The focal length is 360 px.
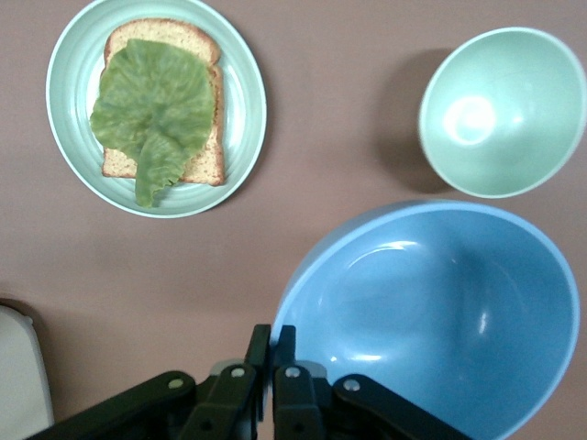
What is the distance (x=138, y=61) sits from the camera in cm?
30.1

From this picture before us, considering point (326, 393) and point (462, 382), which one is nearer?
point (326, 393)

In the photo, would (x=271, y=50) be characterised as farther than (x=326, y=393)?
Yes

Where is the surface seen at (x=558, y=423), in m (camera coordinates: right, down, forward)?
(0.315, 0.241, 0.425)

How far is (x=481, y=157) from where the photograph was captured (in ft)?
1.109

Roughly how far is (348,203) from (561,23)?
25.3cm

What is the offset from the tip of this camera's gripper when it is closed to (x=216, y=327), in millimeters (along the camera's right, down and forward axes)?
(-79, 55, 236)

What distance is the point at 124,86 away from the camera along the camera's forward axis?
0.311 metres

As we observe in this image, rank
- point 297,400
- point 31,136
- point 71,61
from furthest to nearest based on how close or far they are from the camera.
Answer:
1. point 31,136
2. point 71,61
3. point 297,400

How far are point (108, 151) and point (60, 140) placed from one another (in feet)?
0.146

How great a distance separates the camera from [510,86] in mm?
321

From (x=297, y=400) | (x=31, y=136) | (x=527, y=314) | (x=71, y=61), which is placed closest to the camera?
(x=297, y=400)

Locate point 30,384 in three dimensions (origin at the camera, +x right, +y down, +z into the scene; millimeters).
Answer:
(-284, 172, 377)

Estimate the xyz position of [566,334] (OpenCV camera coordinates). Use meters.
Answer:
(0.114, 0.047, 0.149)

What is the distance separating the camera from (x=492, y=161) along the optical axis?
33.5cm

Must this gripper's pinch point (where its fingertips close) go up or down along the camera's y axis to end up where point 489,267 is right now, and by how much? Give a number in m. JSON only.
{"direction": "up", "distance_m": 0.041}

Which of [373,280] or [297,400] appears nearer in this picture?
[297,400]

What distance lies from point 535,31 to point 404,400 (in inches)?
12.20

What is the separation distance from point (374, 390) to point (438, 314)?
0.335 ft

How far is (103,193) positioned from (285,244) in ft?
0.607

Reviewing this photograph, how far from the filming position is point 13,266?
0.385 metres

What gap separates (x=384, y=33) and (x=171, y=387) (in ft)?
1.102

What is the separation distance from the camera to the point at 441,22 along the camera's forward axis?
32.3cm

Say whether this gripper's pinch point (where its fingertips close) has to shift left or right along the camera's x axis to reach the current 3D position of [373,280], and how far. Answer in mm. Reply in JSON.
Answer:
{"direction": "right", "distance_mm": 52}

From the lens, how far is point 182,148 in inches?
12.47

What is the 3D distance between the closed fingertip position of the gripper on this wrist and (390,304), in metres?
0.072

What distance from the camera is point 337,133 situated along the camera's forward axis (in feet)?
1.143
